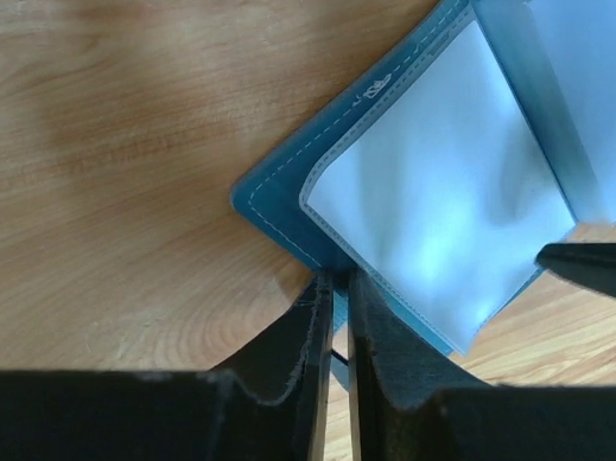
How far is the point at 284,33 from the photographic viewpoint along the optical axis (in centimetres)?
11.1

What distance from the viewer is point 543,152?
0.144 m

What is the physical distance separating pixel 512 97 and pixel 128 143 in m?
0.096

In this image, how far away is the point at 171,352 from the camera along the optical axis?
0.486 feet

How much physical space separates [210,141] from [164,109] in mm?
12

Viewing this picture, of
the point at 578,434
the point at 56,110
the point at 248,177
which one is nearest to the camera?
the point at 578,434

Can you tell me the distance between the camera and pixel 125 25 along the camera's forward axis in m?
0.100

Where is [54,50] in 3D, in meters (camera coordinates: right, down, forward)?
(-0.048, -0.034, 0.098)

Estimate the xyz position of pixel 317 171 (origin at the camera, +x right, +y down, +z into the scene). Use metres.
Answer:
(0.002, -0.014, 0.122)

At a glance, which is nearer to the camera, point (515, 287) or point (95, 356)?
point (95, 356)

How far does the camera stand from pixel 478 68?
0.124 meters

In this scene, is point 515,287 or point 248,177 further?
point 515,287

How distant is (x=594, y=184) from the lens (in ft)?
0.477

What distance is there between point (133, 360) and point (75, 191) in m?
0.054

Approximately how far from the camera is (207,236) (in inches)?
5.20

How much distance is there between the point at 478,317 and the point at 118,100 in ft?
0.410

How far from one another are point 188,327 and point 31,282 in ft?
0.135

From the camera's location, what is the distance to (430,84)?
0.122 metres

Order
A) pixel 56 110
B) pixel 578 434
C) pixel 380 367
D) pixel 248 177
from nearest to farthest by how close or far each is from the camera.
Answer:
pixel 578 434
pixel 380 367
pixel 56 110
pixel 248 177

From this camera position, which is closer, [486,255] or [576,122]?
[576,122]

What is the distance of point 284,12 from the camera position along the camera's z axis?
0.109m

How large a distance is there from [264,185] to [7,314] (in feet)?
0.219

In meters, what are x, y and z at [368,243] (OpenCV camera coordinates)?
(0.016, 0.003, 0.138)
